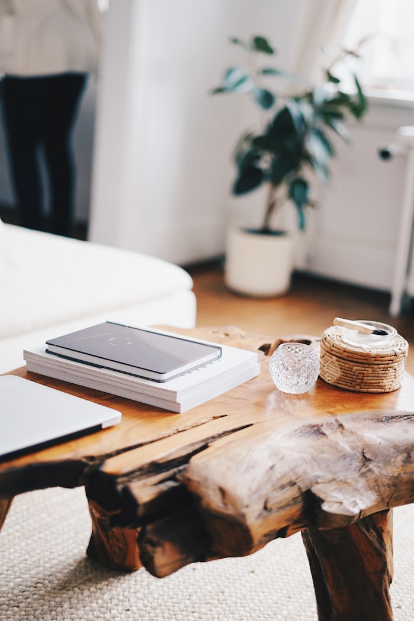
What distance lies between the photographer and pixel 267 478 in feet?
2.37

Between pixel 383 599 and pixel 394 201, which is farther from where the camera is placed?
pixel 394 201

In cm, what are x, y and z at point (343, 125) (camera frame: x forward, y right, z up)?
(308, 63, 85)

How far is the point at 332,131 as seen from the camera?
3150mm

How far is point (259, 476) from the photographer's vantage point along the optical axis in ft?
2.36

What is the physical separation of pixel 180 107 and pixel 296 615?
2.38 meters

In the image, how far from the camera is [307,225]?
127 inches

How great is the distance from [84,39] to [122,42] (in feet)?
0.75

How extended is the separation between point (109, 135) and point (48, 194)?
4.31ft

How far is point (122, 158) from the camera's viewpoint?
9.12 ft

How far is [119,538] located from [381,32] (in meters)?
2.73

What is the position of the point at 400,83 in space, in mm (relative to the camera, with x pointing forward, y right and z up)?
(3055, 881, 1037)

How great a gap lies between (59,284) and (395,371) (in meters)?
0.74

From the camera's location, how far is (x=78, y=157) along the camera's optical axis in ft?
12.8

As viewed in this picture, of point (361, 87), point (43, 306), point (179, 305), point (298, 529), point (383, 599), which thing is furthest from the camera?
point (361, 87)

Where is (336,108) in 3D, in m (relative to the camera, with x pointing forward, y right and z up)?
(2.85, 0.55, 0.86)

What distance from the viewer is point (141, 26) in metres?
2.63

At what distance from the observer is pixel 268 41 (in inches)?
113

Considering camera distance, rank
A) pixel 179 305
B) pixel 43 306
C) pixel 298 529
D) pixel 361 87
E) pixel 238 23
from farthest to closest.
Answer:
pixel 238 23 → pixel 361 87 → pixel 179 305 → pixel 43 306 → pixel 298 529

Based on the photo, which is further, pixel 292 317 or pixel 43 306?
pixel 292 317

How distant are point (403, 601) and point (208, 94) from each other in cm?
252

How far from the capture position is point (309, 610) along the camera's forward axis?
107 centimetres

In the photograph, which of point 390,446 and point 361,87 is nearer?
point 390,446
